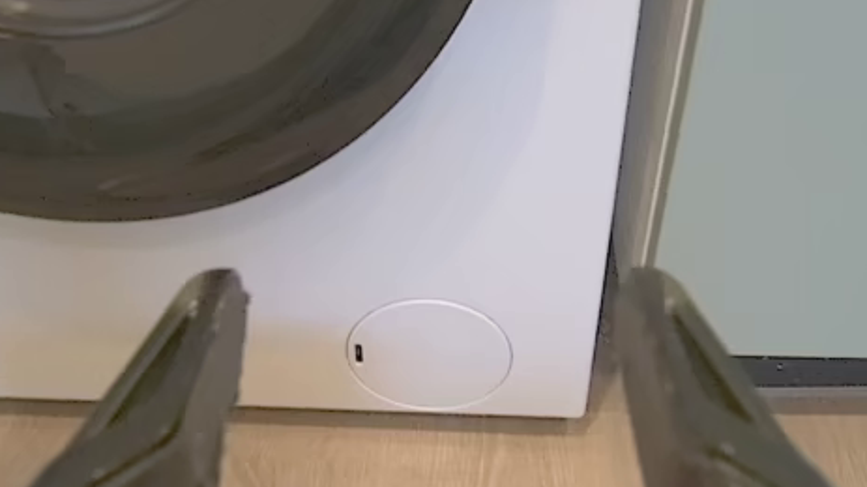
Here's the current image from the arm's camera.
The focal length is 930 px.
Would the round cap seen at x=429, y=356 make it through a 30 cm-wide passage?
Yes.
what is distance of the round cap seen at x=429, y=356 to the camera
Report lengths in cm.
62.9 cm.
